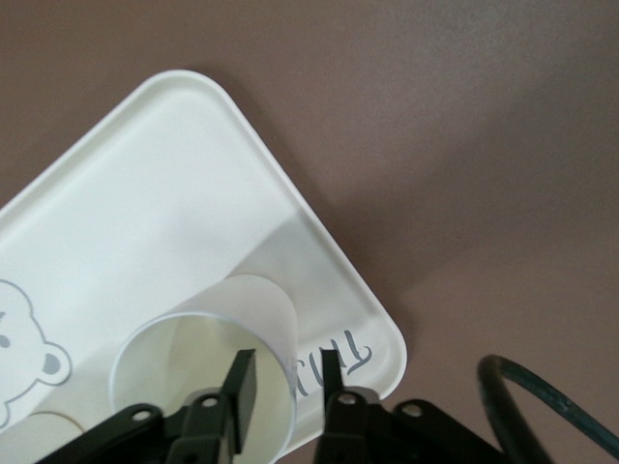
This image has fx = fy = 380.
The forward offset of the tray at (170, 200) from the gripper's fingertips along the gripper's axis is 0.06 metres.
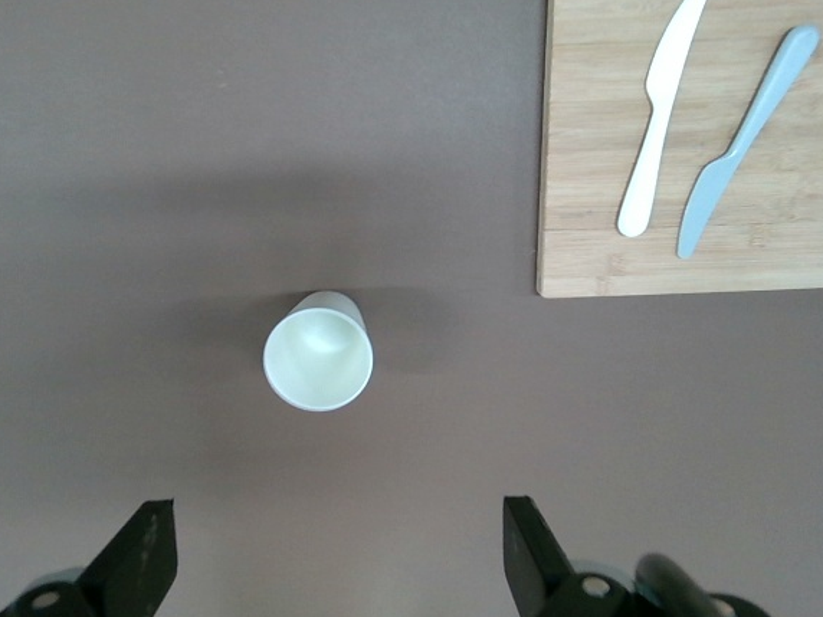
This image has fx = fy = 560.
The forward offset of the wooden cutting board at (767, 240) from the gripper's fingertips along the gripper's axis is 0.28 metres.
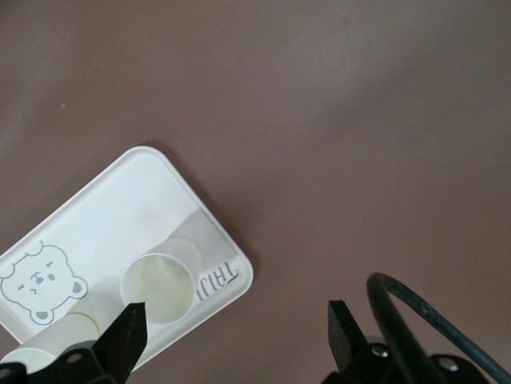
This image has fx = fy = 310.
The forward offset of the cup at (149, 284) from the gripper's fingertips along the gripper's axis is 0.17 metres.
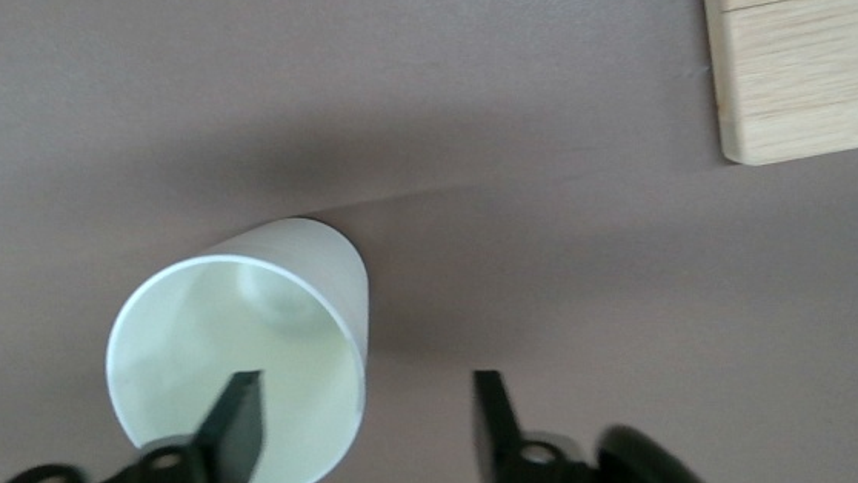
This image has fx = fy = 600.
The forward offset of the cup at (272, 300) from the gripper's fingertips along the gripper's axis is 0.08 metres.
